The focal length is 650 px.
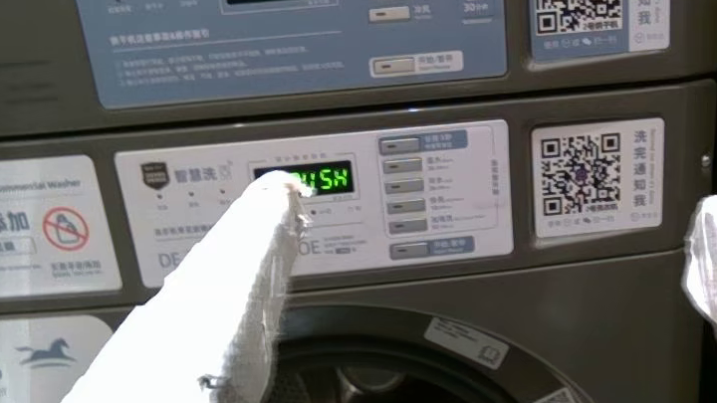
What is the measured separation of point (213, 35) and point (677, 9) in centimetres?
30.6

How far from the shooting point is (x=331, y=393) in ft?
3.66

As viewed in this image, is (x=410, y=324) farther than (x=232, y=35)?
Yes

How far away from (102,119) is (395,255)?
0.710 feet

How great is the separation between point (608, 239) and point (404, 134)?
0.17 metres

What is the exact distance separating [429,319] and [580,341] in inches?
5.19

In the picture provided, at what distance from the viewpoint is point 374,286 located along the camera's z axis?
482mm

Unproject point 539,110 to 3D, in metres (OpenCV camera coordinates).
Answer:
(0.125, -0.062, 0.439)

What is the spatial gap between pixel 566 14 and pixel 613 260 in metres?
0.18

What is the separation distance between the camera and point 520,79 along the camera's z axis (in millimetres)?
434

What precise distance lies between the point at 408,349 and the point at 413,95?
0.791ft

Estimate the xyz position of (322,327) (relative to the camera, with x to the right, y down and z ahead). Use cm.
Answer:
(-3.0, 11.0, 56.5)

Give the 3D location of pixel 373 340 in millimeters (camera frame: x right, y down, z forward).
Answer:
(15, 123, 570)

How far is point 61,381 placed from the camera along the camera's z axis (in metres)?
0.52

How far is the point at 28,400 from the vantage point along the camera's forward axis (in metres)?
0.53

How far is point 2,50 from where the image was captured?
451 millimetres

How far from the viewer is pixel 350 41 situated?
1.409ft

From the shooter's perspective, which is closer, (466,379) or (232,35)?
(232,35)

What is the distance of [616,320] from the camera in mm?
491

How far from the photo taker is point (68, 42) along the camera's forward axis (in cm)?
44.4

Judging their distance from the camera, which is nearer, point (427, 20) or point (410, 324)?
point (427, 20)
